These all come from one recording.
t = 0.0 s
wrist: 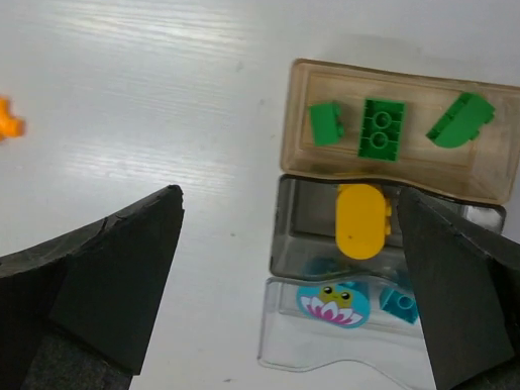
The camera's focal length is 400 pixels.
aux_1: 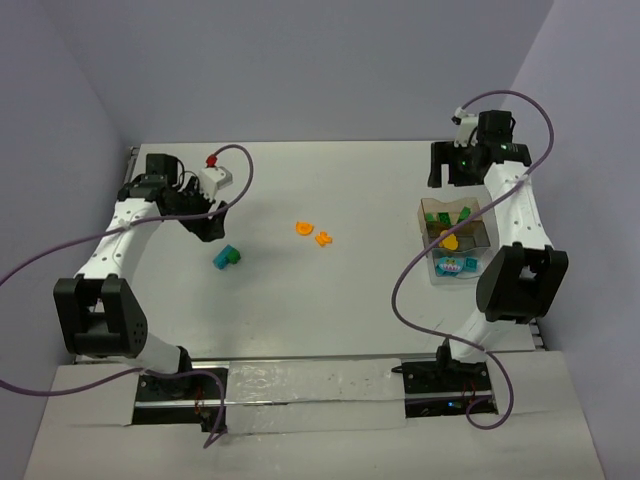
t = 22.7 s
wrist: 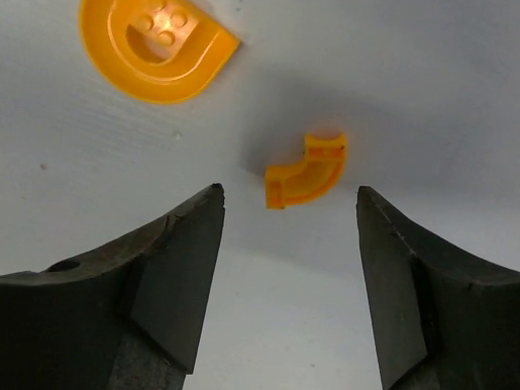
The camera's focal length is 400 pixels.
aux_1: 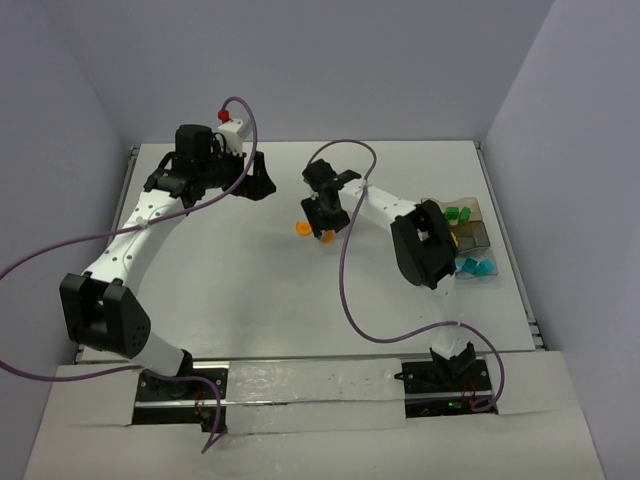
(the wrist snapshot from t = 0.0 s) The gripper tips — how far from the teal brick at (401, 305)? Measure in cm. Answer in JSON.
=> {"estimate_cm": 23.6}
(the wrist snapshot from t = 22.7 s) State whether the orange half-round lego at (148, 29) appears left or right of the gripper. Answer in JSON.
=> {"estimate": "left"}
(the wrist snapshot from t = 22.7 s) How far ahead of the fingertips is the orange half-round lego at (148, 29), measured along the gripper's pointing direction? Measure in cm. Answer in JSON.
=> {"estimate_cm": 2.9}
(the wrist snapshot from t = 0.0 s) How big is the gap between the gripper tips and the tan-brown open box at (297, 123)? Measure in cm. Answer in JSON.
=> {"estimate_cm": 19.1}
